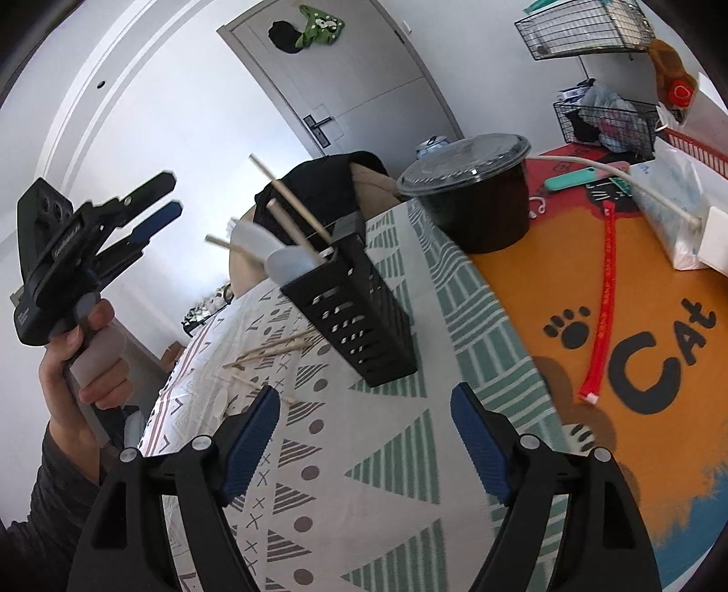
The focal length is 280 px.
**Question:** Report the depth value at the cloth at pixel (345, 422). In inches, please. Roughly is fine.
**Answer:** 9 inches

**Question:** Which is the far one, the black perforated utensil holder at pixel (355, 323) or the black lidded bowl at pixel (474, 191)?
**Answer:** The black lidded bowl

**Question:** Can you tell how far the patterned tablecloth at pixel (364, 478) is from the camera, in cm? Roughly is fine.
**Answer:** 18 centimeters

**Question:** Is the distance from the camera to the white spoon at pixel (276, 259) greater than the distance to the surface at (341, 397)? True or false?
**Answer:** False

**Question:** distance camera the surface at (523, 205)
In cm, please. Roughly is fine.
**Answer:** 26 centimeters

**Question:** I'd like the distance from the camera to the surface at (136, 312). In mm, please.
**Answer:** 2166 millimeters

